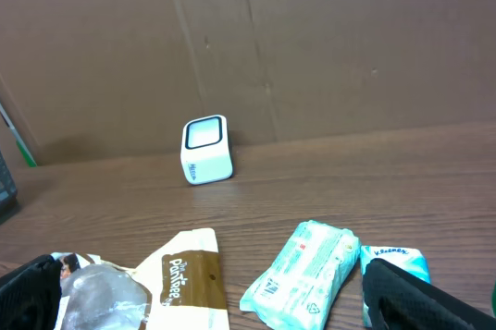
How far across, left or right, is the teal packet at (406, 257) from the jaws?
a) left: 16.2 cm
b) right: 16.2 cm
b
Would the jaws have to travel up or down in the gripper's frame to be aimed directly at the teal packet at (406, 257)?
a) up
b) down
b
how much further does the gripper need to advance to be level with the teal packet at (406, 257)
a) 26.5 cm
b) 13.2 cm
b
